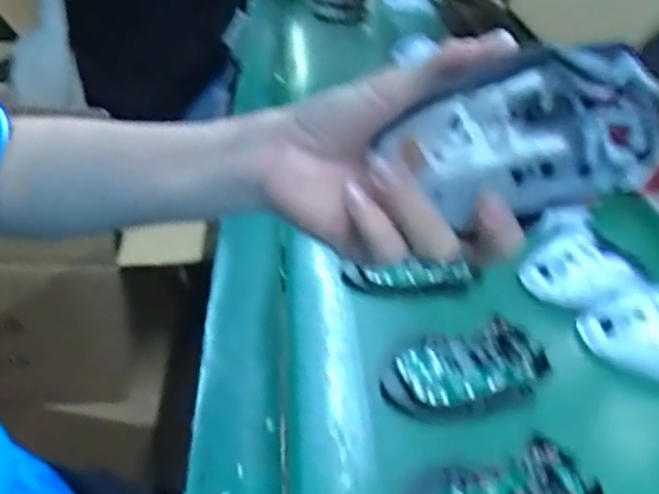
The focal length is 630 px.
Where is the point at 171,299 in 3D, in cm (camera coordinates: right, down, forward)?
(-26.3, 8.8, 104.0)

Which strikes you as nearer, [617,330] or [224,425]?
[224,425]

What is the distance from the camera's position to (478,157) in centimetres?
28.2

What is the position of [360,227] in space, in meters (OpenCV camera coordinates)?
(0.013, -0.009, 0.270)

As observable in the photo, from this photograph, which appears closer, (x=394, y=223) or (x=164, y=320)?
(x=394, y=223)

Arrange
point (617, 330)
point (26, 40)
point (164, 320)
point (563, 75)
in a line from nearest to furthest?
point (563, 75) < point (617, 330) < point (164, 320) < point (26, 40)

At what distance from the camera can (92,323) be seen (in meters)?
0.726

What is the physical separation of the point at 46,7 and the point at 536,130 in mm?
1883

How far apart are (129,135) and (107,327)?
0.446 m

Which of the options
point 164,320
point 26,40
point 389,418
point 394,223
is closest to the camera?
point 394,223

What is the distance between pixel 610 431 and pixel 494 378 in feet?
0.246

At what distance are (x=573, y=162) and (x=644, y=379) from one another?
0.245 metres

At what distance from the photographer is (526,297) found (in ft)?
1.647

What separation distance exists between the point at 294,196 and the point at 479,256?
8.9 centimetres

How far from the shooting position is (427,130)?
10.49 inches

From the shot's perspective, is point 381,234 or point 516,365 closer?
point 381,234

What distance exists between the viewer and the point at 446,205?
0.907 feet

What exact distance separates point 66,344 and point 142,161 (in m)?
0.480

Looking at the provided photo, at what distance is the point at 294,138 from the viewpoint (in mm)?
284

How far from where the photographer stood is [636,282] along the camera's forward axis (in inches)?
18.89

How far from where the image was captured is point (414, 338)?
1.411 feet

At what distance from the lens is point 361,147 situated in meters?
0.268

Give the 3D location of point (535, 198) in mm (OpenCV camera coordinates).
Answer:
(85, -20, 259)
